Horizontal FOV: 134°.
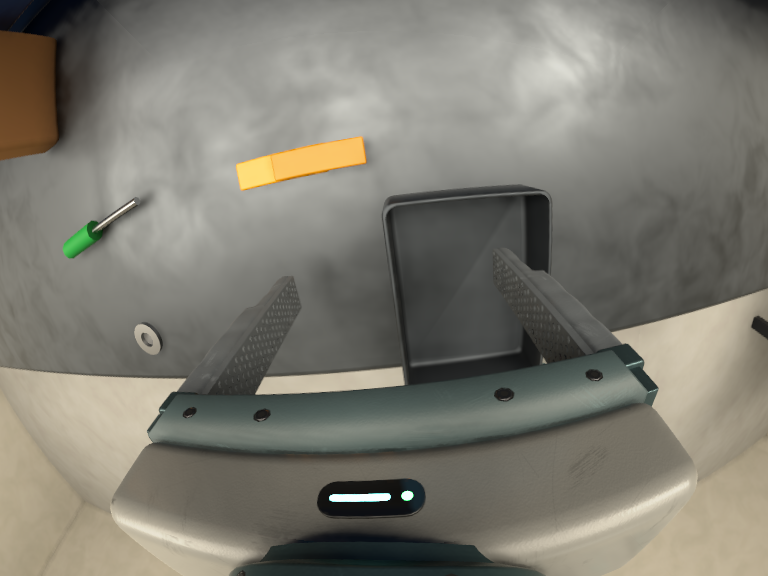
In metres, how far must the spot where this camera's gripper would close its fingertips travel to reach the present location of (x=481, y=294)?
0.09

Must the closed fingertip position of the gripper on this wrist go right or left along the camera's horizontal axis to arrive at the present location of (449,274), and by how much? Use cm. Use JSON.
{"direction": "right", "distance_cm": 4.4}

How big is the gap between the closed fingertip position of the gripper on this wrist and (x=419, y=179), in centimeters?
7.7

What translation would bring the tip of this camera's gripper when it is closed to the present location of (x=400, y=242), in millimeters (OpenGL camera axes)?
(6, 28, -32)

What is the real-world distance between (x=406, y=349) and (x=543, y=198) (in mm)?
161

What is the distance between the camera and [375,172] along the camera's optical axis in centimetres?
22.5

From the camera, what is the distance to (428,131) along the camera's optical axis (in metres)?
0.21

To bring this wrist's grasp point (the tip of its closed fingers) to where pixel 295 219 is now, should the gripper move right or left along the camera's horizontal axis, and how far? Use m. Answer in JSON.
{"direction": "left", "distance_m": 0.074}

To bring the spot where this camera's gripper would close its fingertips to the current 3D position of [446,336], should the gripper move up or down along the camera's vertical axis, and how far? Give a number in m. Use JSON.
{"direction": "down", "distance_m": 0.047}

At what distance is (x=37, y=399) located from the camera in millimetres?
1647

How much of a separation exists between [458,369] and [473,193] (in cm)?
14.9

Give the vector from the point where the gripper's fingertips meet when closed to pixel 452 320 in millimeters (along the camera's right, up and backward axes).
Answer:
(50, -32, -56)

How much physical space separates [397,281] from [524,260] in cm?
10.2

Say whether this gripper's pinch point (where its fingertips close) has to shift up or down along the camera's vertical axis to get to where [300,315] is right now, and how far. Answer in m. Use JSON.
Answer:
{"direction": "down", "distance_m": 0.029}

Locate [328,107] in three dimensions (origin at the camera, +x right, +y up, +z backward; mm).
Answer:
(-40, 129, -207)

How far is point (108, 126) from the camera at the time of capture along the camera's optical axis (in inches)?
8.06

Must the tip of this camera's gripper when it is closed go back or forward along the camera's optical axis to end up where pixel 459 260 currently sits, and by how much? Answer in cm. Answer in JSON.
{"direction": "forward", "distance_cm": 3.6}

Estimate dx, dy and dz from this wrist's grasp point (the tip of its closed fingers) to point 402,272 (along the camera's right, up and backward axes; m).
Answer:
(0.008, 0.006, -0.041)

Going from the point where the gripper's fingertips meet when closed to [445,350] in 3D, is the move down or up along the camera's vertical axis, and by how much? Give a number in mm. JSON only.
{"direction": "down", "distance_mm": 60}

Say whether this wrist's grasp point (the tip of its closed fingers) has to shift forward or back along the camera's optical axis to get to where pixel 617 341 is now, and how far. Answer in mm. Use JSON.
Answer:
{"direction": "back", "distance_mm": 118}
